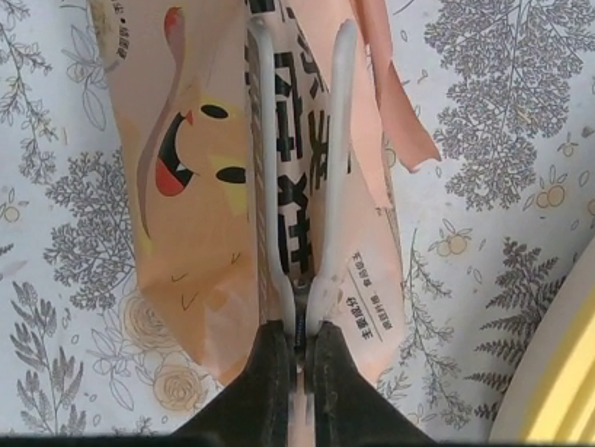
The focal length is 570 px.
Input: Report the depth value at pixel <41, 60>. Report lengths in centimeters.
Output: 28.3 centimeters
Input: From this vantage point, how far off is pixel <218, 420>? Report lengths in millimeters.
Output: 84 millimeters
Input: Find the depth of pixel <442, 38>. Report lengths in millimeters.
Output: 294 millimeters
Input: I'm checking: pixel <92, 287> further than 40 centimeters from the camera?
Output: No
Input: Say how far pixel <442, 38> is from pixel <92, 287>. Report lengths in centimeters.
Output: 22.1 centimeters
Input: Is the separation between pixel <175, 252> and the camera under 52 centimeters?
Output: Yes
